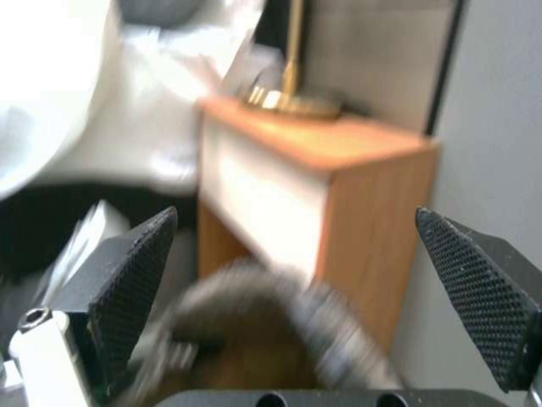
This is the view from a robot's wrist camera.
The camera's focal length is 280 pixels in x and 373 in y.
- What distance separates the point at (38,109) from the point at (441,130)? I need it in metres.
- Approximately 0.614 m.
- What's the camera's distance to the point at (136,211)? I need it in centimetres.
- Approximately 57.3 cm.
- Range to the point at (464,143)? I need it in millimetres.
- Approximately 450 mm.
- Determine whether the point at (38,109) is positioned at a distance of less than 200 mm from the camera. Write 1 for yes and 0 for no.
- 0
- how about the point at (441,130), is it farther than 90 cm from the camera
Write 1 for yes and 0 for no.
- 0
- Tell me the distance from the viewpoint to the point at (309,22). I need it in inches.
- Approximately 26.8 in.
